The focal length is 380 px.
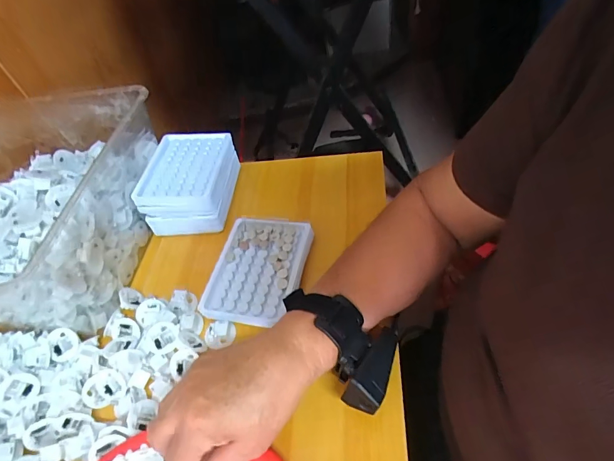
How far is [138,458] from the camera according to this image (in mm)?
319

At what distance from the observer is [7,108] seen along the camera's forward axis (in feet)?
1.70

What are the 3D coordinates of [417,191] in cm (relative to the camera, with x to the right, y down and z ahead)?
(10.5, -3.7, 36.4)

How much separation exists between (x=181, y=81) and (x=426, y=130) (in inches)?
34.31

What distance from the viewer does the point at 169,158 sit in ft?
1.68

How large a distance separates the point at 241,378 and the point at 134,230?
29.3cm

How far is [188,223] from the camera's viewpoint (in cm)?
48.7

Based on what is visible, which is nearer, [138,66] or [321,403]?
[321,403]

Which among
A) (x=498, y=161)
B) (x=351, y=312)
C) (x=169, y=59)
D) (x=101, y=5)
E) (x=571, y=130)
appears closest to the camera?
(x=571, y=130)

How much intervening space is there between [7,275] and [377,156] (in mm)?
463

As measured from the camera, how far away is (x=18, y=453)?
345mm

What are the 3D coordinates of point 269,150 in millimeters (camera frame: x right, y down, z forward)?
(-139, -295, 1409)

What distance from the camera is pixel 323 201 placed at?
553mm

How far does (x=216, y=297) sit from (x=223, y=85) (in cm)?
106.1

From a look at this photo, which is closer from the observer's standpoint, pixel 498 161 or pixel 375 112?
pixel 498 161

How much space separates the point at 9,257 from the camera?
384mm

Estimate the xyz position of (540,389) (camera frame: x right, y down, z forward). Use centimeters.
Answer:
(12.4, 8.5, 20.4)

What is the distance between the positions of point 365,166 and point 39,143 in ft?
1.57

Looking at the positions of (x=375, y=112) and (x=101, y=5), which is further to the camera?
(x=375, y=112)

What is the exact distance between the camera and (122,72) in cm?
110.5

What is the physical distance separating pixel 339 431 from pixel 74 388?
262 millimetres

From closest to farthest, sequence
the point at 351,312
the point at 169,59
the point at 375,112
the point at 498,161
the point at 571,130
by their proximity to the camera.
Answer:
1. the point at 571,130
2. the point at 498,161
3. the point at 351,312
4. the point at 169,59
5. the point at 375,112

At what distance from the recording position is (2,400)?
0.36 m
